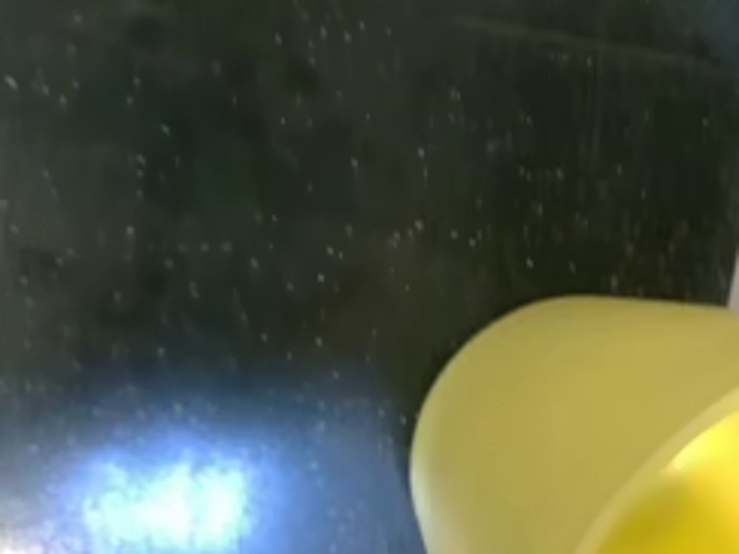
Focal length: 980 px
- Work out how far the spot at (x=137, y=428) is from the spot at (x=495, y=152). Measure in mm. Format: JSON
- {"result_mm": 74}
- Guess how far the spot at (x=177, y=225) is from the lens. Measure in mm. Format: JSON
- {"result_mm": 157}
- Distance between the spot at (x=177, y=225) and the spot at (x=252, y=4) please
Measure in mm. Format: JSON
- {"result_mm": 36}
